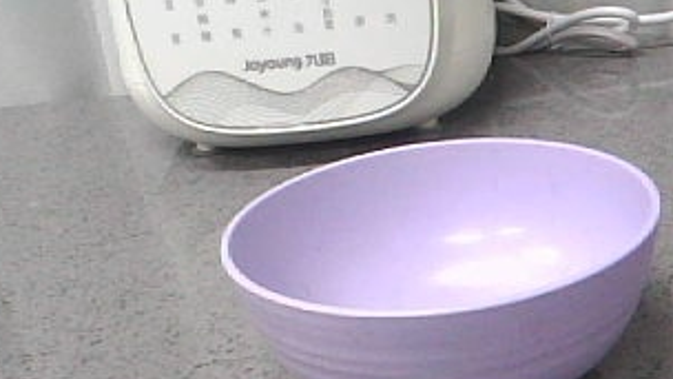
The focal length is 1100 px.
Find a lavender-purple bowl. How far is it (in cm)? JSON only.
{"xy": [435, 282], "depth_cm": 37.7}
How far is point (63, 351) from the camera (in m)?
0.41
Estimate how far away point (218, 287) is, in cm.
44.3
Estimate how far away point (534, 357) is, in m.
0.29
